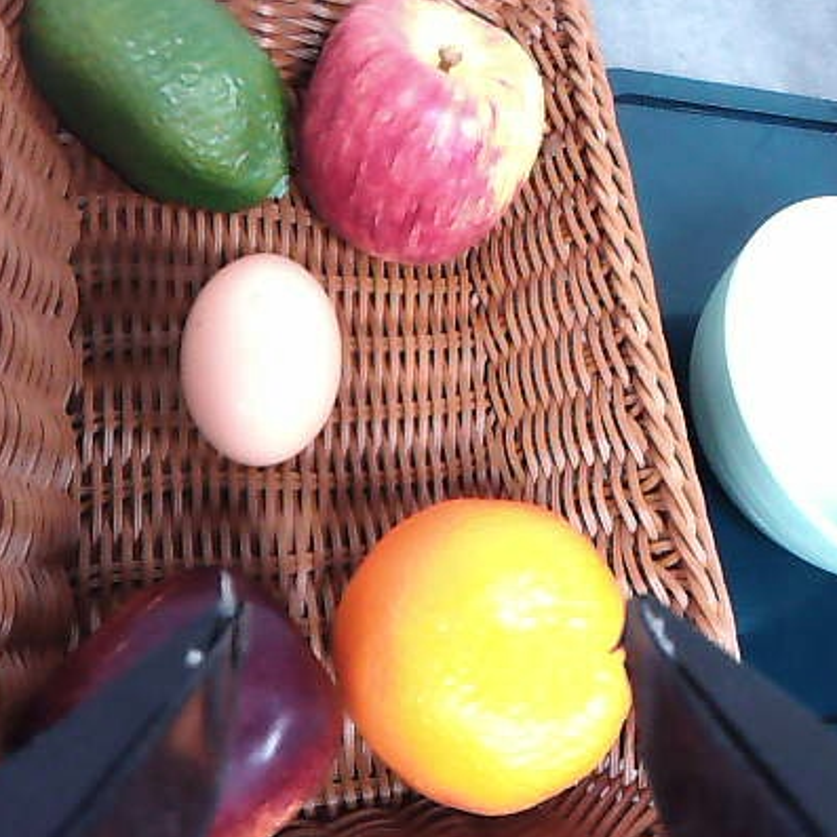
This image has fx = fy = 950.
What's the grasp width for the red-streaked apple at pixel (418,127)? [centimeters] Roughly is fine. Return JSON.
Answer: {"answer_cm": 7}
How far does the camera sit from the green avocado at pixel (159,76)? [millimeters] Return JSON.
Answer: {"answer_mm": 254}
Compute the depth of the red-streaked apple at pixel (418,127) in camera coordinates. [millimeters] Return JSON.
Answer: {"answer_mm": 258}
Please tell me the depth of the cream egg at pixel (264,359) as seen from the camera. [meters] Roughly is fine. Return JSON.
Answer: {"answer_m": 0.25}
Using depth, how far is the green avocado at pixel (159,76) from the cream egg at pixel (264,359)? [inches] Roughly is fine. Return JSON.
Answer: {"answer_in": 3}
